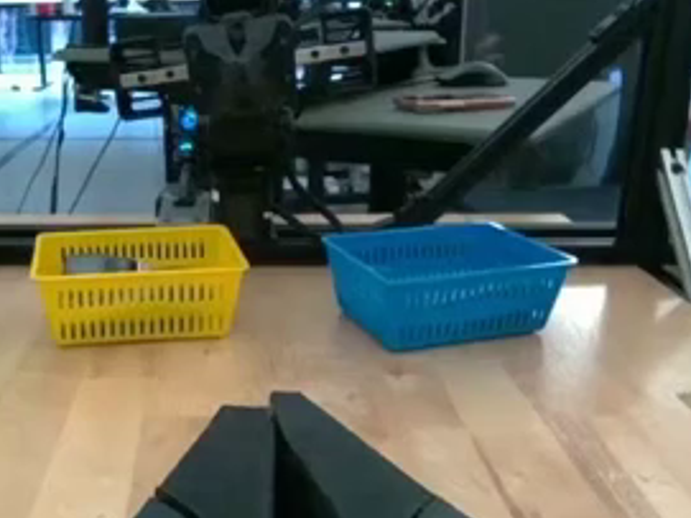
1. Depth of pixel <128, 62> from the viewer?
56.4 cm.
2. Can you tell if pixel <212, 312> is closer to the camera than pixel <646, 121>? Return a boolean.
True
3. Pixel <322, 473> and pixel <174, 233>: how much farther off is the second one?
58.4 cm.
